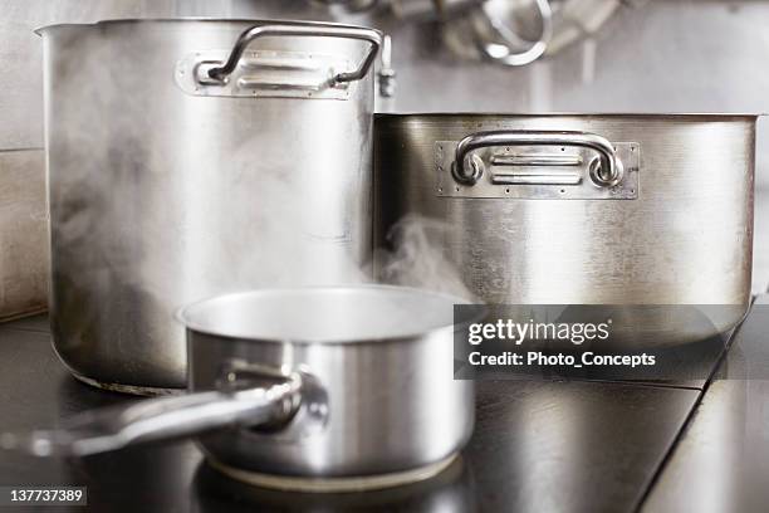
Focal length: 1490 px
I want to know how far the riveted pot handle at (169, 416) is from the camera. 0.89 m
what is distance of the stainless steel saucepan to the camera 0.96 m
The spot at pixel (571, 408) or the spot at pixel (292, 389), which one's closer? The spot at pixel (292, 389)
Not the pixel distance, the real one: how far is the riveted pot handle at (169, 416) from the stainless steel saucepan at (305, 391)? 0.10 m
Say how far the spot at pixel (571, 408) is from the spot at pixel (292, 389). 0.32 m
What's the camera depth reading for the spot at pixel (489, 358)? 1.33 m
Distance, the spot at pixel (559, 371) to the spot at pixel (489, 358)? 0.06 m
